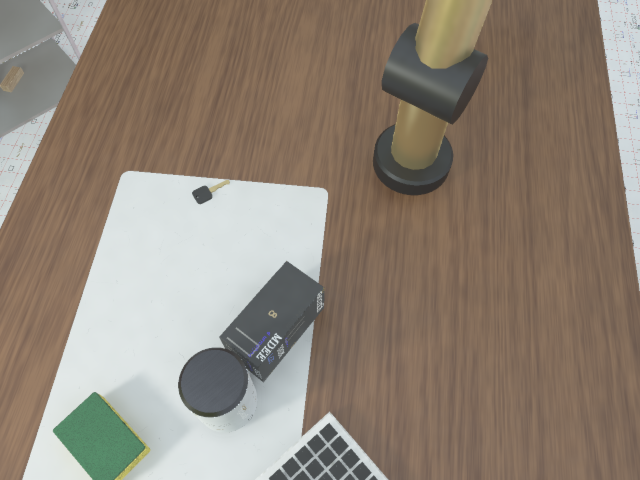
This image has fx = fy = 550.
Input: how wide the can is?
Options: 7.2cm | 16.7cm | 10.9cm | 25.6cm
Output: 7.2cm
Input: hey which is further back, the can or the key
Options: the key | the can
Output: the key
